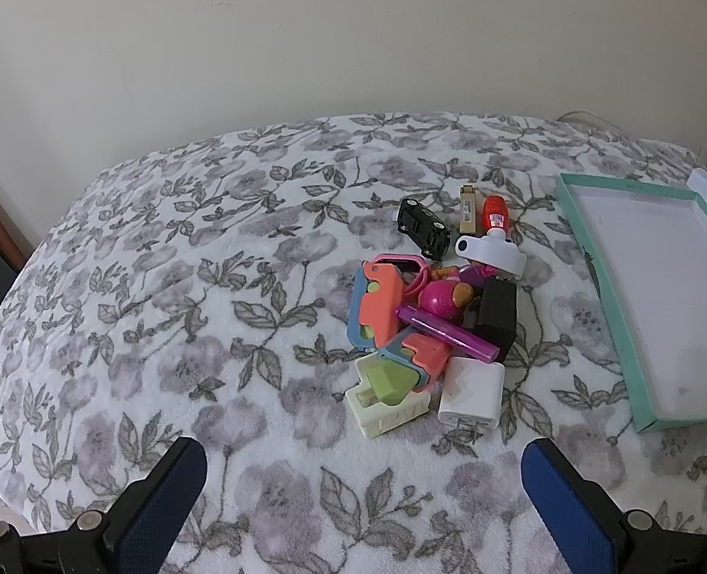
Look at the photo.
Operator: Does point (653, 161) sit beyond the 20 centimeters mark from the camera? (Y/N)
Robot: Y
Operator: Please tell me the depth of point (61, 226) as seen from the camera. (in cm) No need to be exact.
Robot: 59
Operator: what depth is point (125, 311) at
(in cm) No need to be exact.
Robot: 37
